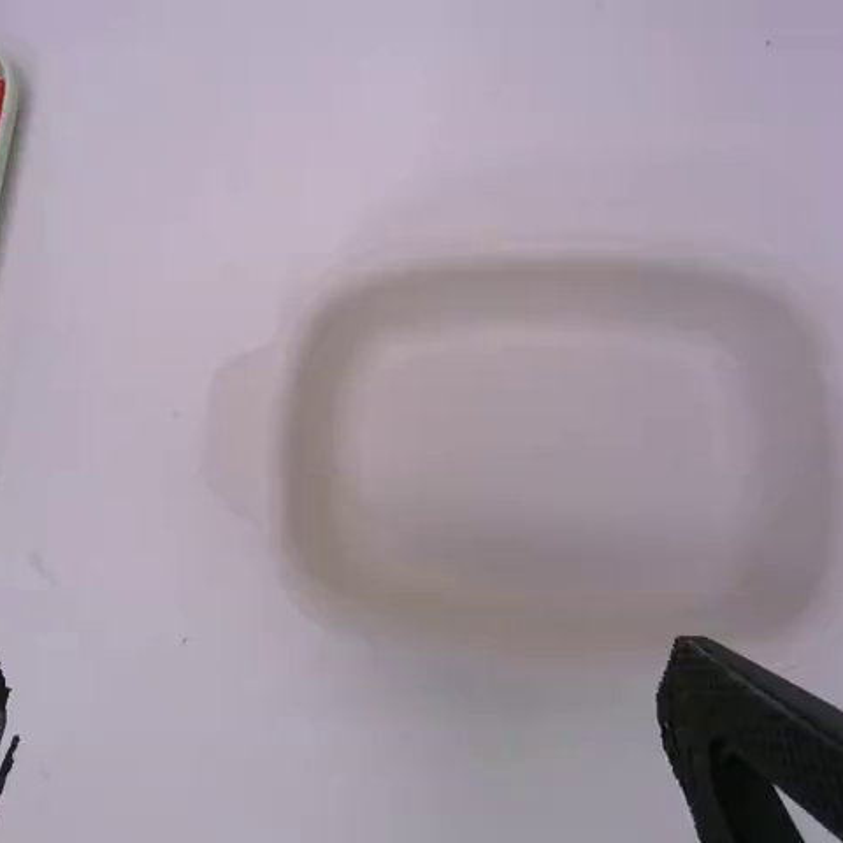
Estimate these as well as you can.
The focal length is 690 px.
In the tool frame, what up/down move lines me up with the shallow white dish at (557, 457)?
Down 54 mm
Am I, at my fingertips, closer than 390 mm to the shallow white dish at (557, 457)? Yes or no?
Yes
